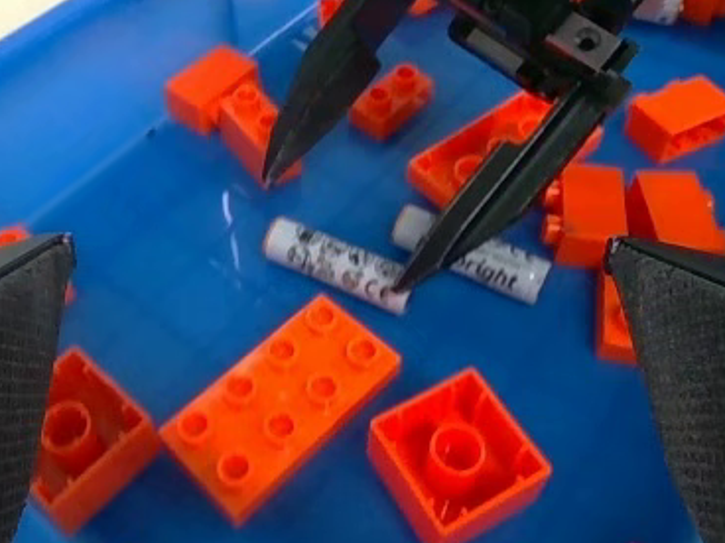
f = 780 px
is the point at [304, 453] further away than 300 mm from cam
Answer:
nope
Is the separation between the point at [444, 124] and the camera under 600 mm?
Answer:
yep
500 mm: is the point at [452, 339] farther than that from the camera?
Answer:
nope
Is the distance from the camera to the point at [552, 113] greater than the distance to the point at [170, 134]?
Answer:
nope
